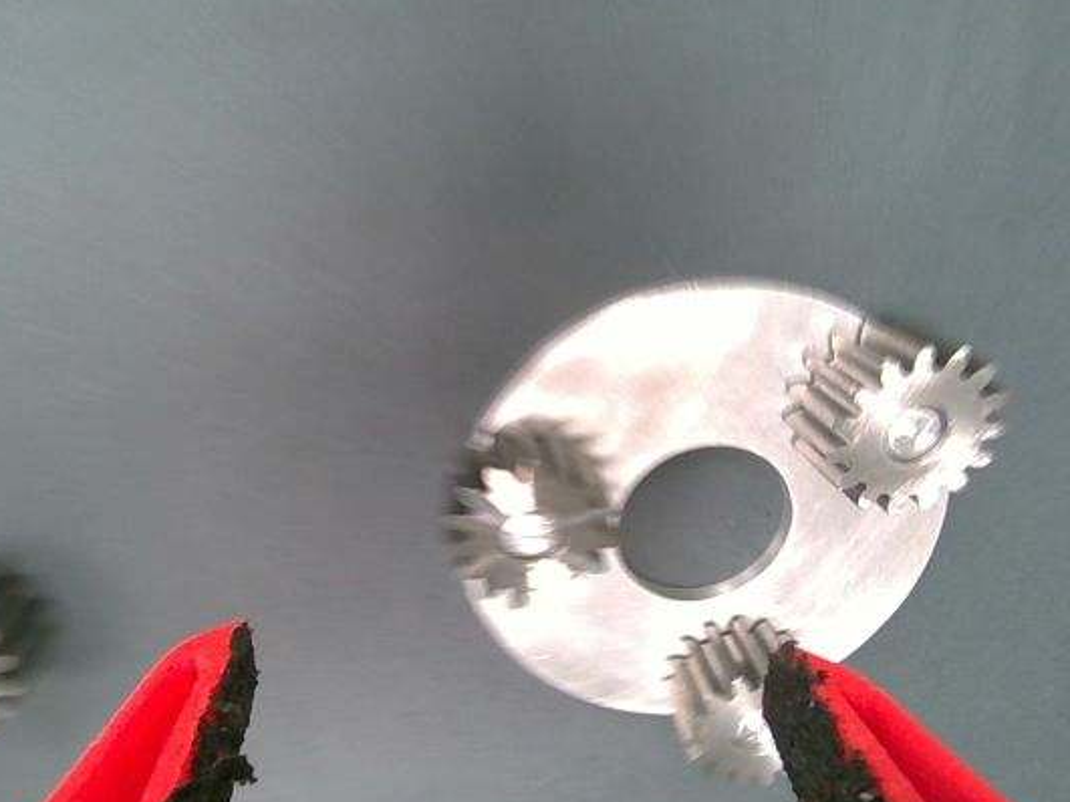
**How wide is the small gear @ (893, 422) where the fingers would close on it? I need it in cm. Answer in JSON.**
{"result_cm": 4.6}

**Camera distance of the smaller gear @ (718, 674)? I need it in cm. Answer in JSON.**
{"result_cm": 22.7}

